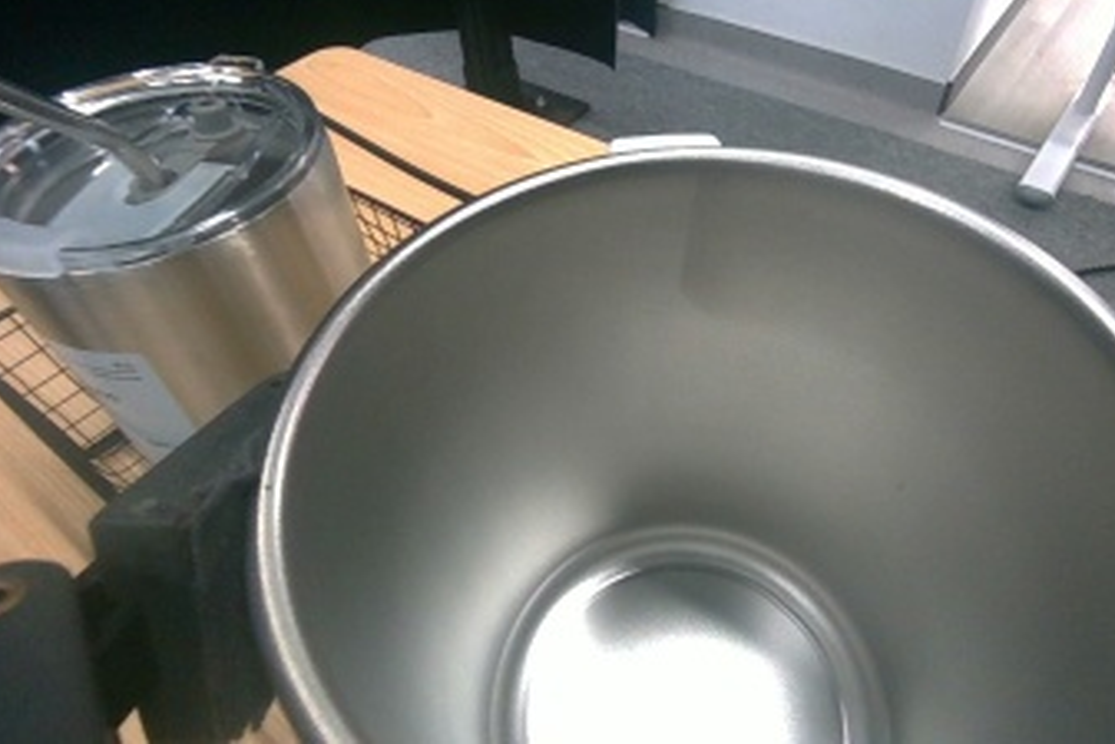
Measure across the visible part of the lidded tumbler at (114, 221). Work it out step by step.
True span ≈ 8.5 cm
Endpoints: (14, 302), (288, 83)
Span in pixels = √((288 - 14)² + (302 - 83)²) = 351 px
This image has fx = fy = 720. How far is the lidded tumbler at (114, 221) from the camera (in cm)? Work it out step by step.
Depth = focal length · true span / span in pixels = 720 · 8.5 / 351 = 17.4 cm
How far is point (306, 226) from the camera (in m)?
0.182
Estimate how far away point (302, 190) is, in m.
0.177
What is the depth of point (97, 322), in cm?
16.3
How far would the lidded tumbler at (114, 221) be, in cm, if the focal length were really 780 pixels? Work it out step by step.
Depth = focal length · true span / span in pixels = 780 · 8.5 / 351 = 18.9 cm
